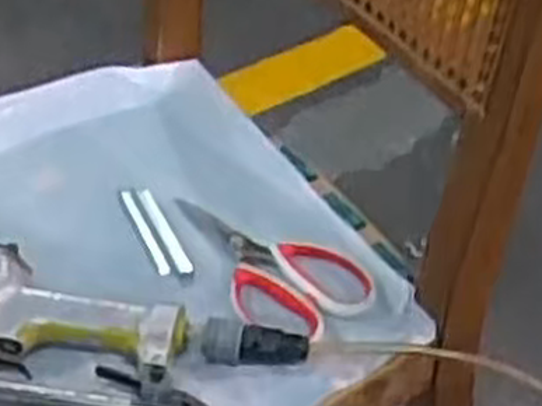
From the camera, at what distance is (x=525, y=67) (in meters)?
0.655

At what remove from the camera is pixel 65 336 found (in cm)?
76.5

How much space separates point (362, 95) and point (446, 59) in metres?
1.001

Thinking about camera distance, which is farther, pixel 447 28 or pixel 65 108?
pixel 65 108

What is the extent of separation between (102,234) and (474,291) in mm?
290

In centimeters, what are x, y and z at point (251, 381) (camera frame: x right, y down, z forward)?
(-1.3, 12.1, 75.1)

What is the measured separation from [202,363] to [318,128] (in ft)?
2.987

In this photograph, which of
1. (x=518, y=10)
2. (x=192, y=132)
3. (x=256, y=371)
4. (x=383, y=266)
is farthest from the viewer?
(x=192, y=132)

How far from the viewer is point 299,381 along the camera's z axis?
0.750 metres

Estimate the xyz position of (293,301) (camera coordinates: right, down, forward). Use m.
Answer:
(0.017, 0.072, 0.810)

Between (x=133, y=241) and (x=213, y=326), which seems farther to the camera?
(x=133, y=241)

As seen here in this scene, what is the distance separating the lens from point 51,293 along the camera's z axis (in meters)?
0.775

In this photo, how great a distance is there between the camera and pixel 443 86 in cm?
72.3

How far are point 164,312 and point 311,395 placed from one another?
0.378 ft

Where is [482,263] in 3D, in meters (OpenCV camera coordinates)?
(0.142, 0.041, 0.732)

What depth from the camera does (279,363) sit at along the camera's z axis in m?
0.750

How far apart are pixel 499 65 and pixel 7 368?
1.241 ft

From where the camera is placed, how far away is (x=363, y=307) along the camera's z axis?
2.642 feet

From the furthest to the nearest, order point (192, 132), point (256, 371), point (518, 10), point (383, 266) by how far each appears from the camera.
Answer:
point (192, 132) > point (383, 266) > point (256, 371) > point (518, 10)

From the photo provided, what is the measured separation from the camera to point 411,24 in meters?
0.734

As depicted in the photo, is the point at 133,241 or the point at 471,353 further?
the point at 133,241

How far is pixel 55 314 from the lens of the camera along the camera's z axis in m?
0.766

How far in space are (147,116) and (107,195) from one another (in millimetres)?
105
